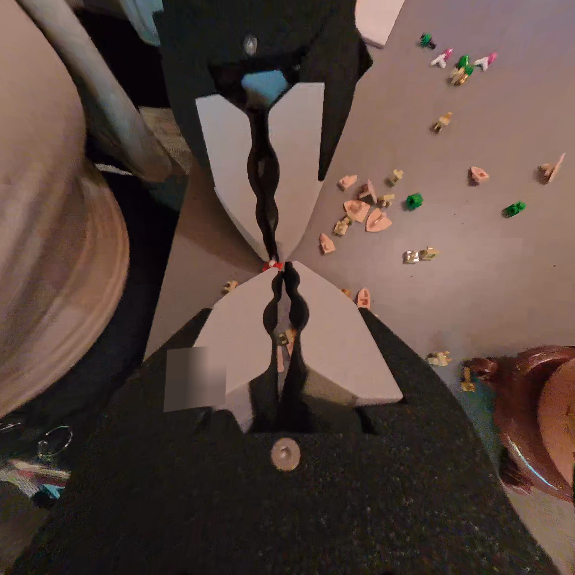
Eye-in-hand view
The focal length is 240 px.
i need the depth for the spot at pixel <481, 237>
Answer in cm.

17.9 cm

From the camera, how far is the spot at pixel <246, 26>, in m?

0.101 m

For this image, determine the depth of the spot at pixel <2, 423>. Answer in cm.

17.7 cm

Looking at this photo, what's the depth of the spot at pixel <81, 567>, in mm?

36 mm

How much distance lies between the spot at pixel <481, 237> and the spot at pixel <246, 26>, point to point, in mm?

193 mm

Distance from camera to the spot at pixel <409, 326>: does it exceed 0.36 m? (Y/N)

N

